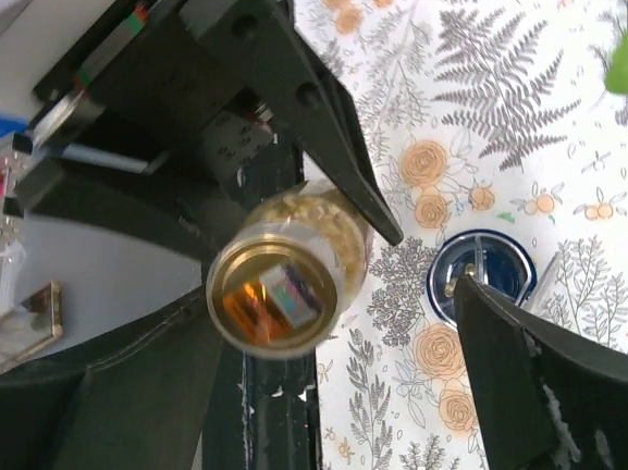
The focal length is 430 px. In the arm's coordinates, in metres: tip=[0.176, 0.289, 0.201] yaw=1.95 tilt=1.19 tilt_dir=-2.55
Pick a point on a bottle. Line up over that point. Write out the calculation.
Bottle: pixel (292, 271)
Going straight down, the gripper lands at: (342, 288)
Gap right in the image ~ 0.000 m
Gap up in the image ~ 0.001 m
Image right, in the arm's axes = (cos(yaw), sin(yaw)) = (cos(1.95), sin(1.95)) = (-0.370, 0.929)
Image up, in the arm's axes = (-sin(yaw), cos(yaw)) = (-0.929, -0.370)
Move = gap right * image right + gap up * image up = 0.000 * (-0.370, 0.929) + 0.001 * (-0.929, -0.370) = (-0.001, 0.000) m
Target = tip + move = (0.176, 0.289) + (-0.001, 0.000) = (0.175, 0.289) m
Length of the move = sqrt((-0.001)**2 + 0.000**2) = 0.001 m
Already lined up (within 0.02 m)? 0.001 < 0.02, so yes
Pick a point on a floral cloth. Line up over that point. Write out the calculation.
Floral cloth: pixel (470, 67)
Going straight down, the gripper lands at: (342, 288)
Gap right in the image ~ 0.022 m
Gap up in the image ~ 0.198 m
Image right, in the arm's axes = (cos(yaw), sin(yaw)) = (cos(1.95), sin(1.95)) = (-0.370, 0.929)
Image up, in the arm's axes = (-sin(yaw), cos(yaw)) = (-0.929, -0.370)
Move = gap right * image right + gap up * image up = 0.022 * (-0.370, 0.929) + 0.198 * (-0.929, -0.370) = (-0.192, -0.053) m
Target = tip + move = (0.176, 0.289) + (-0.192, -0.053) = (-0.016, 0.236) m
Length of the move = sqrt((-0.192)**2 + (-0.053)**2) = 0.199 m
Already lined up (within 0.02 m)? 0.199 >= 0.02, so no
